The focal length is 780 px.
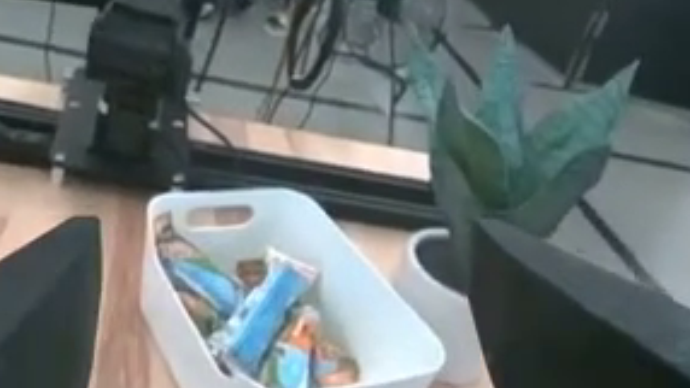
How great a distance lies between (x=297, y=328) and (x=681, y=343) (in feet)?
1.575

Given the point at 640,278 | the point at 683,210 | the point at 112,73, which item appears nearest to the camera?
the point at 112,73

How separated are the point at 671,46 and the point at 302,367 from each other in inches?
168.45

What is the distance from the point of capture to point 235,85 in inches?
118.31

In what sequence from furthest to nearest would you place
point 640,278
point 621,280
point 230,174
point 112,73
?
point 640,278 > point 230,174 > point 112,73 > point 621,280

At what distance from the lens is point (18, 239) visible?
59.9 cm

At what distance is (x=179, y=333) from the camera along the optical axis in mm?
511

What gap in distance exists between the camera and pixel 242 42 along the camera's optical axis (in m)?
3.442

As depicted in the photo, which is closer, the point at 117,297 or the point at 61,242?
the point at 61,242

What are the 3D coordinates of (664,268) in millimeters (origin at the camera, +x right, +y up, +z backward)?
(1134, -259, -3117)

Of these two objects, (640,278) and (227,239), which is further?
(640,278)

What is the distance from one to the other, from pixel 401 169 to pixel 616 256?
93.09 inches

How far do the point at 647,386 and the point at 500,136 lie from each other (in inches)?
19.08

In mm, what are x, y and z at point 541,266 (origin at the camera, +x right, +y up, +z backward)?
(21, -8, -94)

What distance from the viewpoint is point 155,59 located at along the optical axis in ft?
2.136

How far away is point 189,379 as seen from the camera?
50.4cm

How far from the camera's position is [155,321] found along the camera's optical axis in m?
0.550

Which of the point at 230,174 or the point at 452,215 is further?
the point at 230,174

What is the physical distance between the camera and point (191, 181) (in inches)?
29.37

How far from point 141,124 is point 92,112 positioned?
0.246 ft

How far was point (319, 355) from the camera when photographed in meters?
0.550

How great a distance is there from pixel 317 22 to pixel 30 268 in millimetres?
1700

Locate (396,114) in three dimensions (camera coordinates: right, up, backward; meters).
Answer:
(0.189, 0.314, -3.125)
